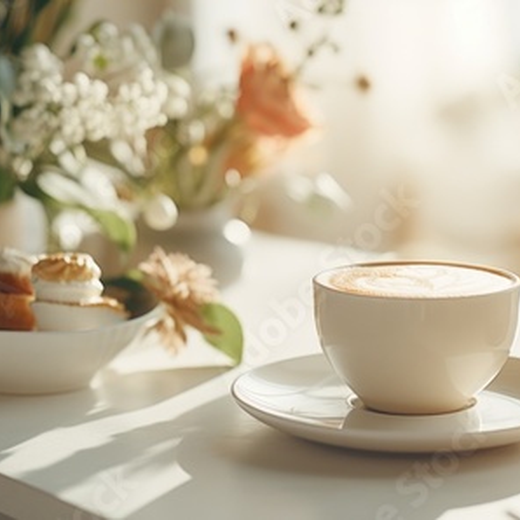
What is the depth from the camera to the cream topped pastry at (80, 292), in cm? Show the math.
Opposite edges: (31, 306), (124, 306)
Physical size across the line of sight ~ 4.5 cm
Size in pixels = 124 - 31 = 93 px
Focal length ~ 2040 px
Distance from the camera = focal length * physical size / size in pixels = 2040 * 4.5 / 93 = 98.7 cm
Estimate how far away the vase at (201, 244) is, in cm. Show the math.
Opposite edges: (136, 224), (244, 250)
Physical size across the line of sight ~ 6.9 cm
Size in pixels = sqrt((244 - 136)**2 + (250 - 224)**2) = 111 px
Distance from the camera = focal length * physical size / size in pixels = 2040 * 6.9 / 111 = 126.8 cm
